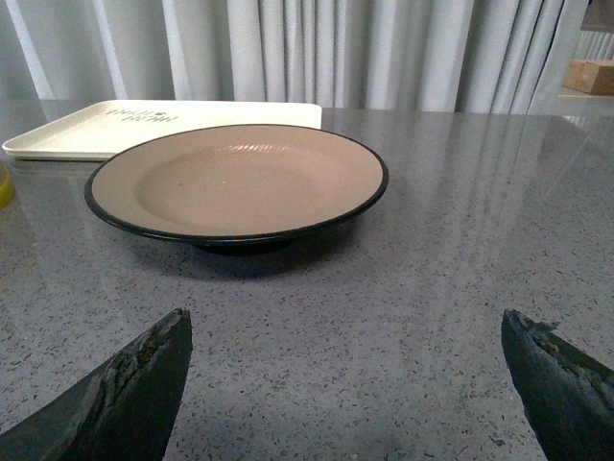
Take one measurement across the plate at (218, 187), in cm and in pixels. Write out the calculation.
Real size ~ 21.0 cm
Edges: (85, 193), (386, 181)
Size in the image = sqrt((386 - 85)**2 + (193 - 181)**2) = 301 px
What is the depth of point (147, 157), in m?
0.329
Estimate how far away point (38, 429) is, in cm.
6.1
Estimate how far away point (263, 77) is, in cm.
69.1
